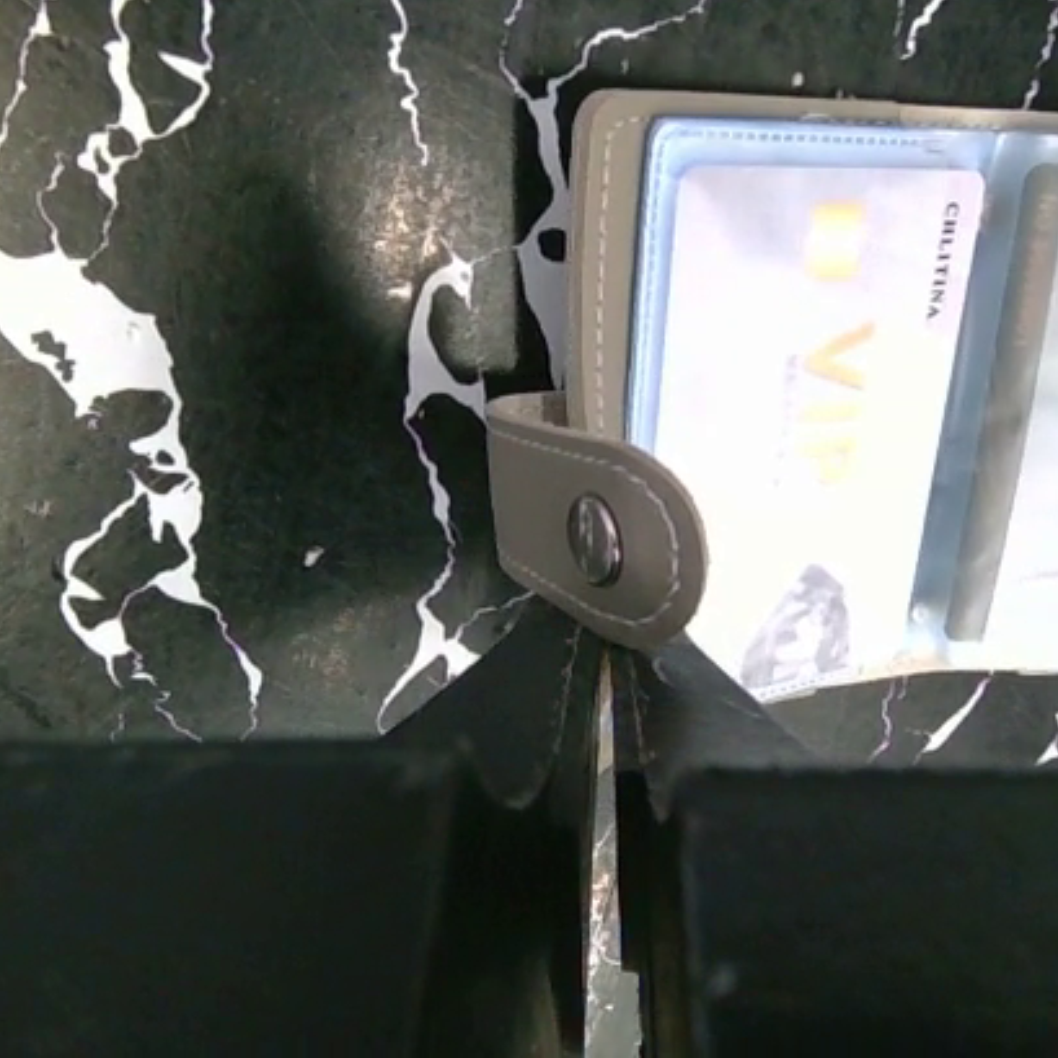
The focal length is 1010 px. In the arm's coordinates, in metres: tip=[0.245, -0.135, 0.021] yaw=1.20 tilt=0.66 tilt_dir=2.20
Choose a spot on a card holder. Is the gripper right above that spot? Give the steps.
Card holder: at (976, 441)
Spot straight below the gripper: (572, 542)
Gap right in the image ≈ 0.068 m
Gap up in the image ≈ 0.013 m
Image right, in the arm's axes = (cos(yaw), sin(yaw)) = (cos(1.20), sin(1.20)) = (0.362, 0.932)
Image up, in the arm's axes = (-sin(yaw), cos(yaw)) = (-0.932, 0.362)
Move = gap right · image right + gap up · image up = 0.068 · (0.362, 0.932) + 0.013 · (-0.932, 0.362) = (0.013, 0.068) m
Goal = tip + move = (0.245, -0.135) + (0.013, 0.068) = (0.258, -0.067) m
Distance to move = √(0.013² + 0.068²) = 0.069 m
Lined up (within 0.02 m)? 0.069 ≥ 0.02, so no
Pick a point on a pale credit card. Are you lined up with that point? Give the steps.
Pale credit card: at (808, 425)
Spot straight below the gripper: (572, 542)
Gap right in the image ≈ 0.034 m
Gap up in the image ≈ 0.020 m
Image right, in the arm's axes = (cos(yaw), sin(yaw)) = (cos(1.20), sin(1.20)) = (0.362, 0.932)
Image up, in the arm's axes = (-sin(yaw), cos(yaw)) = (-0.932, 0.362)
Move = gap right · image right + gap up · image up = 0.034 · (0.362, 0.932) + 0.020 · (-0.932, 0.362) = (-0.006, 0.039) m
Goal = tip + move = (0.245, -0.135) + (-0.006, 0.039) = (0.239, -0.096) m
Distance to move = √((-0.006)² + 0.039²) = 0.039 m
Lined up (within 0.02 m)? 0.039 ≥ 0.02, so no
